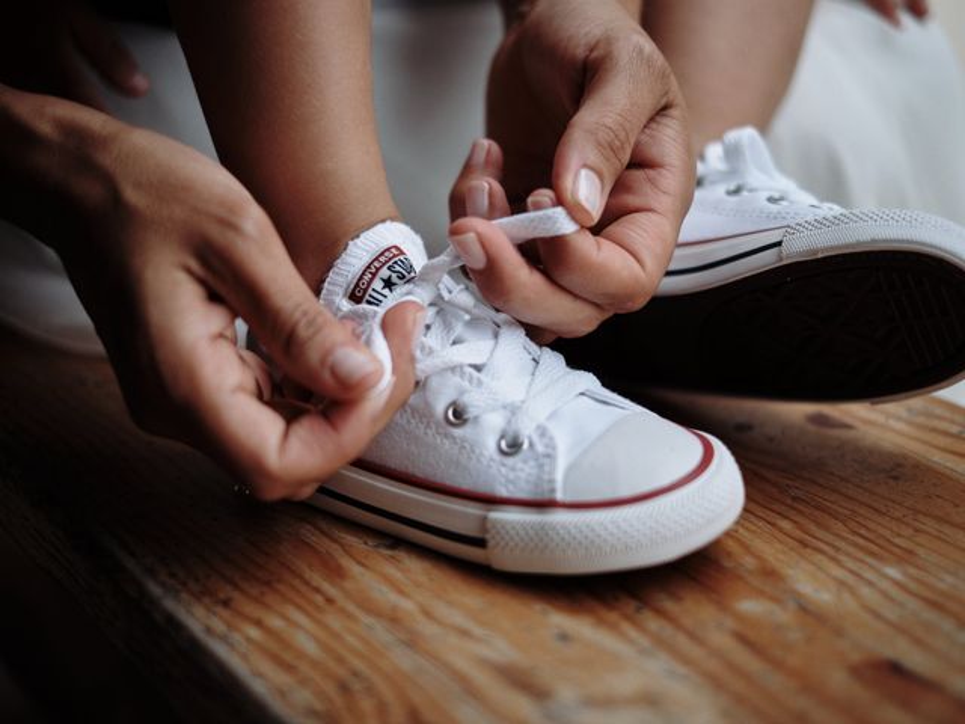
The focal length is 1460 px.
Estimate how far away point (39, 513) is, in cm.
44.9
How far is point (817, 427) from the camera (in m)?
0.51
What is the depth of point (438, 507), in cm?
40.6
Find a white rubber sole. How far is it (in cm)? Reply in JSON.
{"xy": [546, 524], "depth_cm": 39.0}
